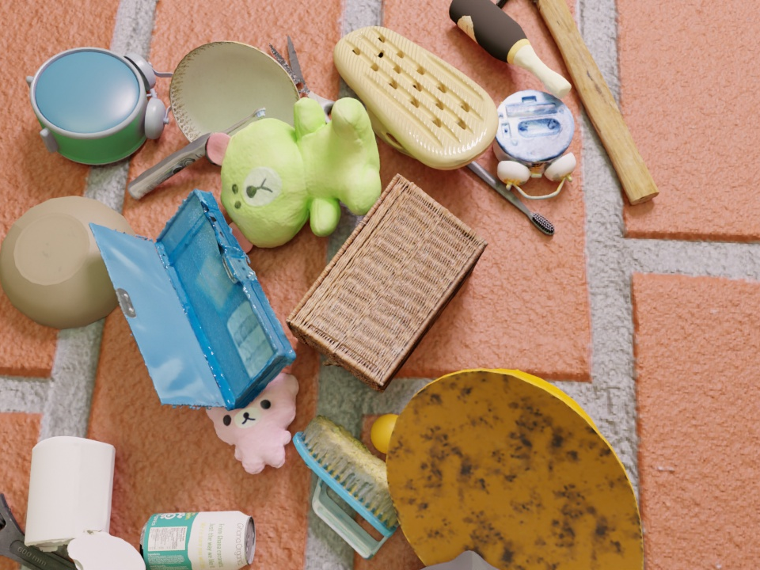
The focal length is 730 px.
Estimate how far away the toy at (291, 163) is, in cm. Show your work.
Edges: (220, 176), (380, 176)
Physical size parallel to the image plane ≈ 17.0 cm
Size in pixels = 380 - 220 = 160 px
Distance = focal length * physical size / size in pixels = 730 * 17.0 / 160 = 77.6 cm
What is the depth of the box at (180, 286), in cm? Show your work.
Edges: (166, 222), (245, 407)
Physical size parallel to the image plane ≈ 19.6 cm
Size in pixels = sqrt((245 - 166)^2 + (407 - 222)^2) = 201 px
Distance = focal length * physical size / size in pixels = 730 * 19.6 / 201 = 71.2 cm
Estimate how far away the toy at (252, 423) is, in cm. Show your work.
Edges: (213, 425), (298, 383)
Physical size parallel to the image plane ≈ 9.6 cm
Size in pixels = sqrt((298 - 213)^2 + (425 - 383)^2) = 95 px
Distance = focal length * physical size / size in pixels = 730 * 9.6 / 95 = 73.8 cm
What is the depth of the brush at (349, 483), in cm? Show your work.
Edges: (293, 435), (395, 530)
Physical size parallel to the image plane ≈ 13.7 cm
Size in pixels = sqrt((395 - 293)^2 + (530 - 435)^2) = 139 px
Distance = focal length * physical size / size in pixels = 730 * 13.7 / 139 = 71.9 cm
